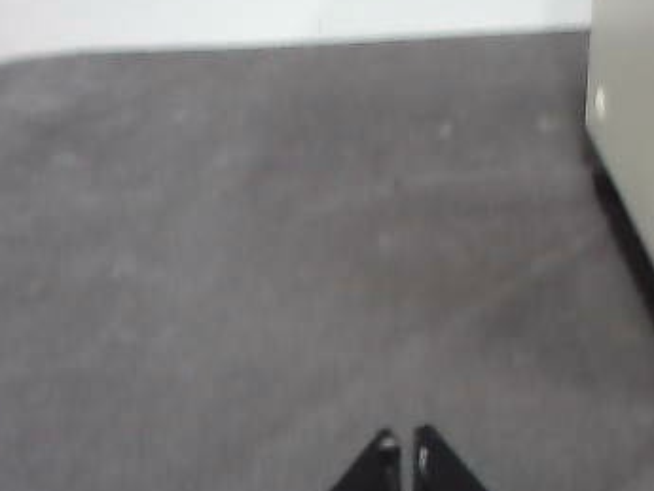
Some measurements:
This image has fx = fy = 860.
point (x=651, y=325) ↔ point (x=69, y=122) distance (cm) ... 41
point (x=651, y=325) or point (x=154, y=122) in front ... point (x=651, y=325)
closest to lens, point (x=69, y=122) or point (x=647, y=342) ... point (x=647, y=342)
